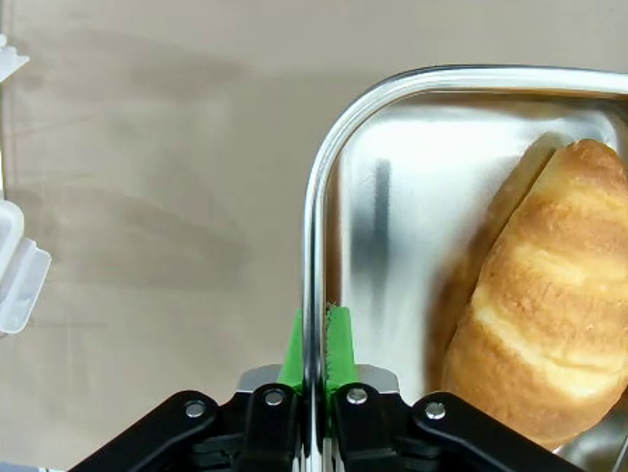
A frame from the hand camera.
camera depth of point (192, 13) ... 308 mm
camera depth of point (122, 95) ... 319 mm
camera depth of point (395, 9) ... 315 mm
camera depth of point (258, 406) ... 104 mm
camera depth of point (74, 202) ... 336 mm
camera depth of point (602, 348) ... 129 mm
